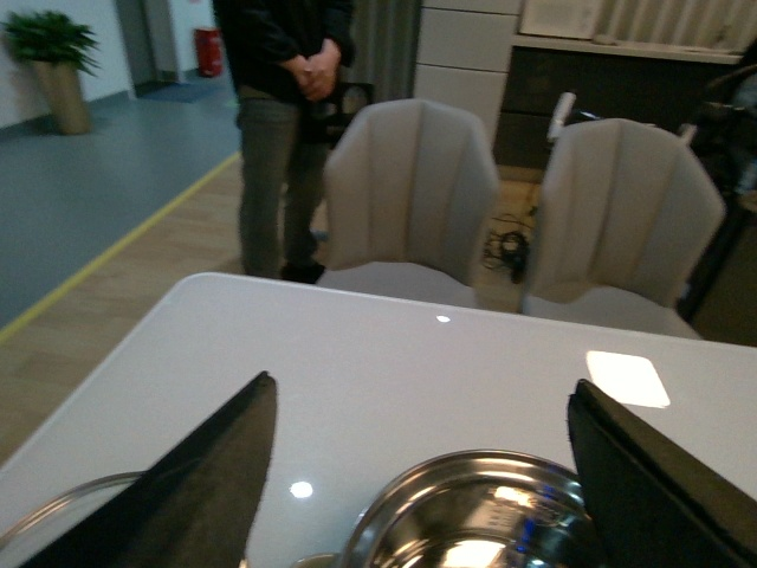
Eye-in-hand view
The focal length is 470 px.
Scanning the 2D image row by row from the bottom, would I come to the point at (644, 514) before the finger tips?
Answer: Yes.
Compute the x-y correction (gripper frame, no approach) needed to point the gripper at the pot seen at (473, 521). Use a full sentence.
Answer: The alignment correction needed for the pot seen at (473, 521) in the tool frame is 6.4 cm right and 25.8 cm down.
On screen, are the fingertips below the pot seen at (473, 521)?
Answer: No.
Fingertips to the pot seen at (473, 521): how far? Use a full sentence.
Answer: The pot seen at (473, 521) sits 30.2 cm from the gripper's fingertips.
